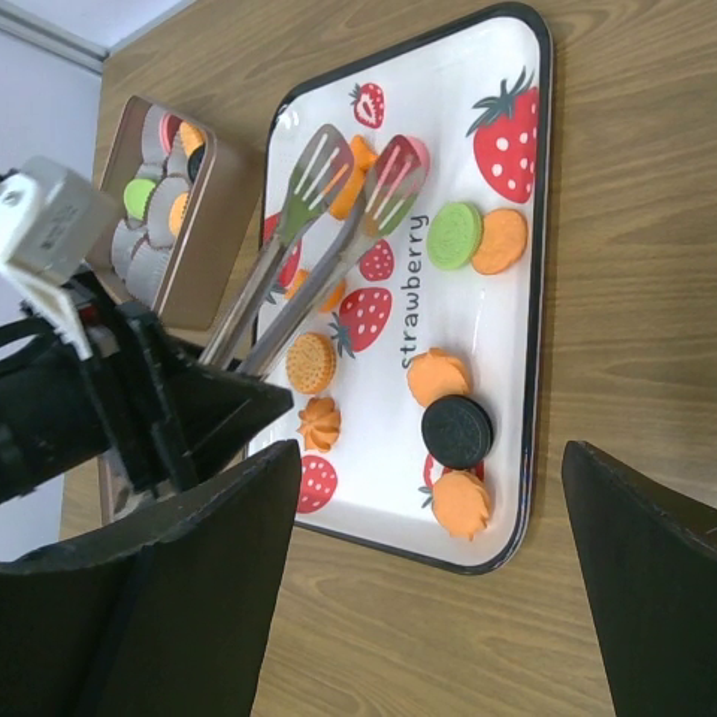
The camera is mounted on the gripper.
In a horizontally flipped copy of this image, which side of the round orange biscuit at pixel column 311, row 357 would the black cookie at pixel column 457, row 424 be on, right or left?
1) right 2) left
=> 2) left
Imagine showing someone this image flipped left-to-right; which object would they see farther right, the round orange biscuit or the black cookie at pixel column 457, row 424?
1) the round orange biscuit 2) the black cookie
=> 1) the round orange biscuit
